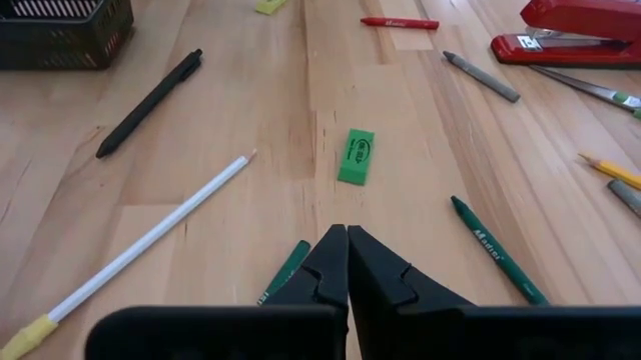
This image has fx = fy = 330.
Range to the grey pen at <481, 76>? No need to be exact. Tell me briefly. Around 31cm.
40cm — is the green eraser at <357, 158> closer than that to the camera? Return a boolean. True
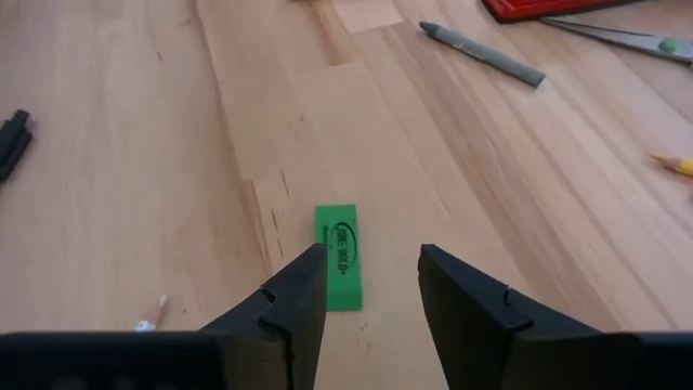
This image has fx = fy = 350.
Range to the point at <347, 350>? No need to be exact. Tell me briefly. Around 15cm.
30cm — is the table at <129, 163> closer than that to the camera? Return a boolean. True
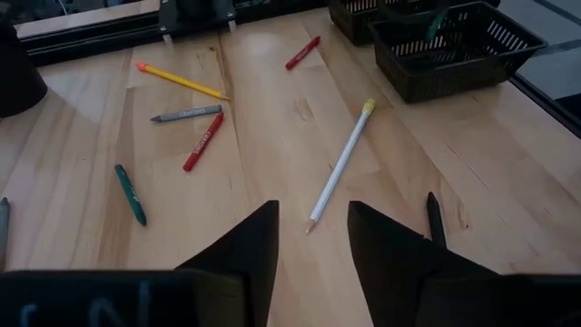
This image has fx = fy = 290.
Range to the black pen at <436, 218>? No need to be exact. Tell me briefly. Around 25cm.
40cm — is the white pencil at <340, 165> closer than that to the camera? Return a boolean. True
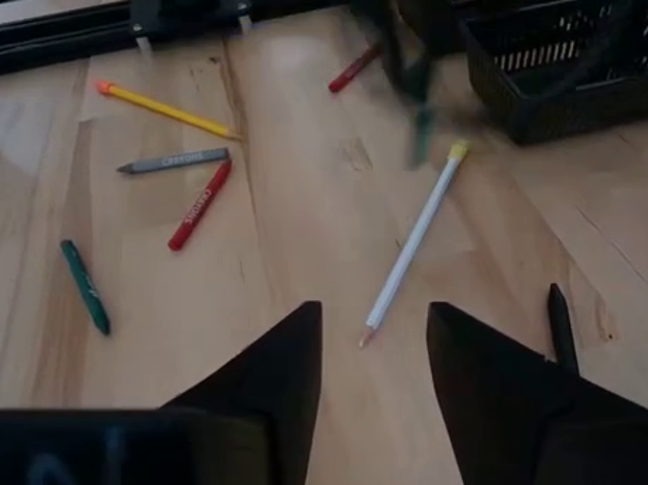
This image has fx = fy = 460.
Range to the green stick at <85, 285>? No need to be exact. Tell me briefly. Around 29cm.
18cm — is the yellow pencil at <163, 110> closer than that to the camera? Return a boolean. False
